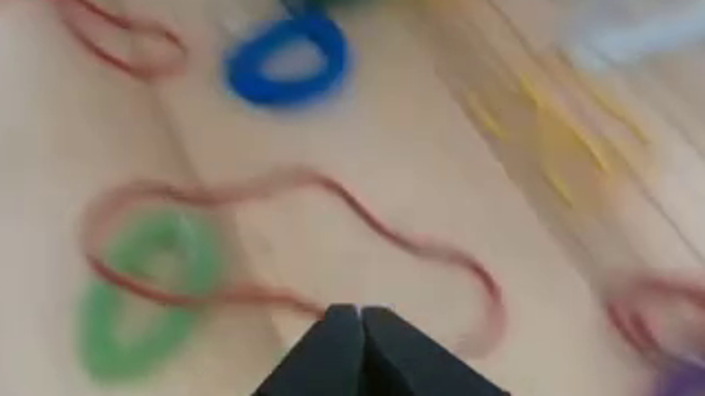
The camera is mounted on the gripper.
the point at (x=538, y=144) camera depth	29.6 cm
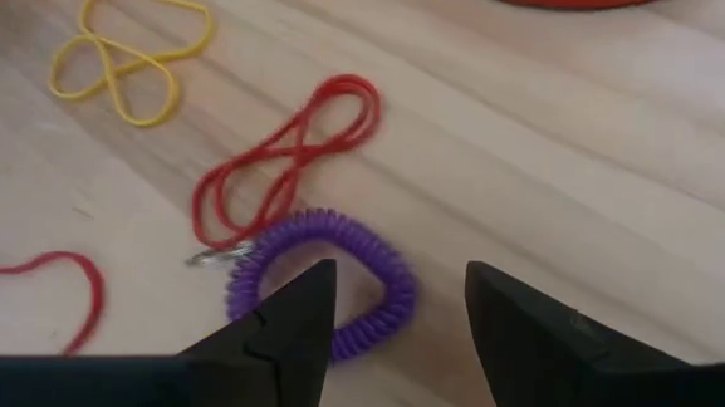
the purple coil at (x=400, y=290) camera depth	11.7 cm
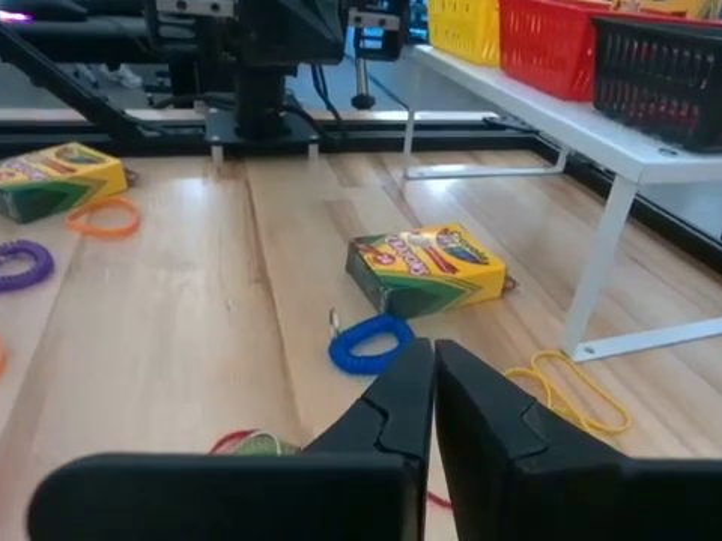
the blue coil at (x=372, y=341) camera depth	31.1 cm
